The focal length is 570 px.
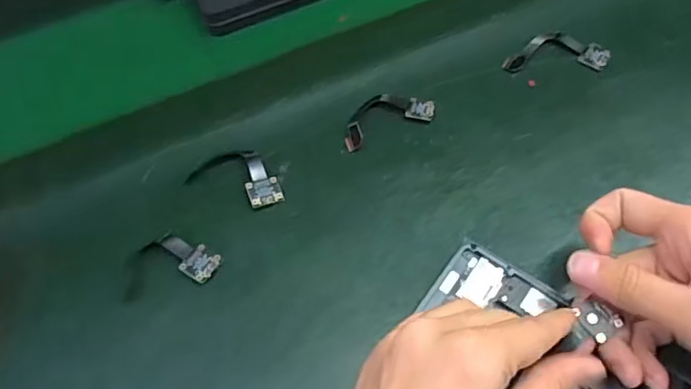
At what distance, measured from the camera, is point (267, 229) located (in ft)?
1.233

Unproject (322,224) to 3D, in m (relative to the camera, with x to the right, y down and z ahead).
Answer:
(-0.015, 0.019, 0.375)

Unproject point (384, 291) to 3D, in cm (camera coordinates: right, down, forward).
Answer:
(2.4, 5.8, 34.7)

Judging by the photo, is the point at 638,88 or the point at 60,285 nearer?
the point at 60,285

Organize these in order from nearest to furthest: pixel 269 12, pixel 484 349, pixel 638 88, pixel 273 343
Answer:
pixel 484 349
pixel 273 343
pixel 638 88
pixel 269 12

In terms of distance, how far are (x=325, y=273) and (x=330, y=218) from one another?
0.040 metres

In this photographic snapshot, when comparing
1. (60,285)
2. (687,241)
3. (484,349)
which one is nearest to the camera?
(484,349)

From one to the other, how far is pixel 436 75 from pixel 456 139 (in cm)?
6.1

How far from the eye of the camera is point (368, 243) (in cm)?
36.6

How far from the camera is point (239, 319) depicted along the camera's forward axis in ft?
1.131

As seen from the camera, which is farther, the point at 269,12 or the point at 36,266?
the point at 269,12

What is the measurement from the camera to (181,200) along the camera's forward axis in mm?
392

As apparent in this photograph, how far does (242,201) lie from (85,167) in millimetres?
120

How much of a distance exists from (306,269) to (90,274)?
13.5 centimetres

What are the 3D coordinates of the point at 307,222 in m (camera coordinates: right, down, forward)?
(-0.024, 0.018, 0.377)

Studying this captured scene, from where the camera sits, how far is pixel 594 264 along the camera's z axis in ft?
0.932

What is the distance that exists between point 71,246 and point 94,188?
0.044 meters

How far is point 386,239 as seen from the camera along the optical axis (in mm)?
367

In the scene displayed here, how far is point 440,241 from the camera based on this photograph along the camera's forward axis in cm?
36.5

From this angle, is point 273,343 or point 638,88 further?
point 638,88

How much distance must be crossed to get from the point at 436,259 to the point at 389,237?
33mm

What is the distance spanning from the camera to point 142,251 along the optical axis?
373mm

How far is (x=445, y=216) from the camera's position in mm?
374
